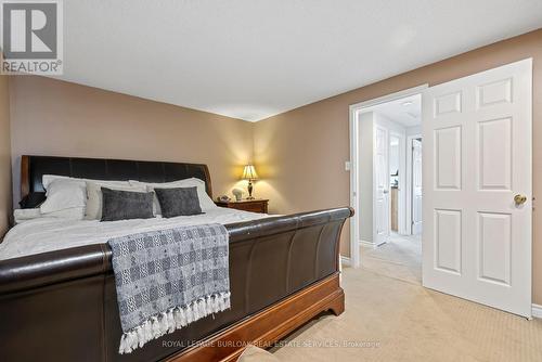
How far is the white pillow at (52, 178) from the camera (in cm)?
247.3
